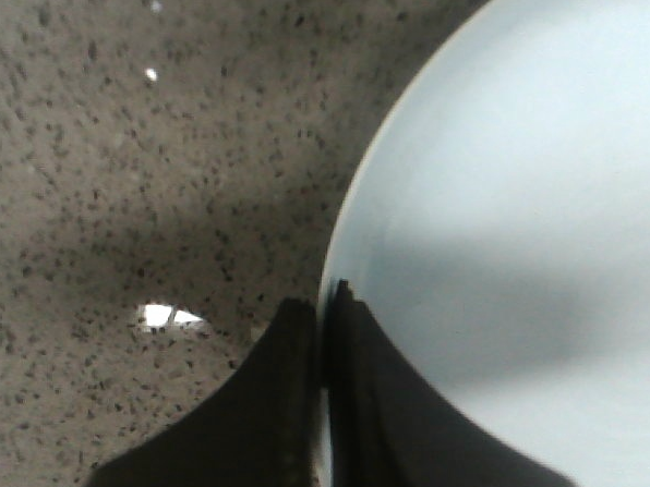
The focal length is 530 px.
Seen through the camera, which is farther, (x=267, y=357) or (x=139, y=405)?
(x=139, y=405)

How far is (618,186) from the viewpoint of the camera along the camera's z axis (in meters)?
0.14

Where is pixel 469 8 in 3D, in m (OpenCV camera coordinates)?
(0.036, -0.058, 0.130)

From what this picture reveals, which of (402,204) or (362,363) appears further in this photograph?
(402,204)

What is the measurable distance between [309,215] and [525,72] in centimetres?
6.4

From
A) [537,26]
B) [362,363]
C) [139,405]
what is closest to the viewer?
[362,363]

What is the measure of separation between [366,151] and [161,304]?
0.07 metres

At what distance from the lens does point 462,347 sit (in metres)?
0.15

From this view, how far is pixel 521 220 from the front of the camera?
14.0cm

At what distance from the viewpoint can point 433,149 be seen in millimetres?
134

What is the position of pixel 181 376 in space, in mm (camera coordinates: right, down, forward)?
(-39, 36, 147)

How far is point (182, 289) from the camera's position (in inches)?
5.63

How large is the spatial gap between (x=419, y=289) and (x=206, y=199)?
0.199ft

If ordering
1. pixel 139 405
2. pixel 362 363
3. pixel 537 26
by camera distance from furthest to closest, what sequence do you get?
pixel 139 405 > pixel 537 26 > pixel 362 363

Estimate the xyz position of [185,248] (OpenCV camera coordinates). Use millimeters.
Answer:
(-37, 1, 141)

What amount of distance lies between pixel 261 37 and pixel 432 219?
63 mm

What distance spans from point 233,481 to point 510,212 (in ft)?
0.35

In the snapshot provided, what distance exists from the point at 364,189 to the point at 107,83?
7.0cm

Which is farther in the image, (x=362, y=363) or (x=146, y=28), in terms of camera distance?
(x=146, y=28)

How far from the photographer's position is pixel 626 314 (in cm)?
14.5

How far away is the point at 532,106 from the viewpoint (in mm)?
133

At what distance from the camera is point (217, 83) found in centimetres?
13.4

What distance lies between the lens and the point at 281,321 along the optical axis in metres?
0.11
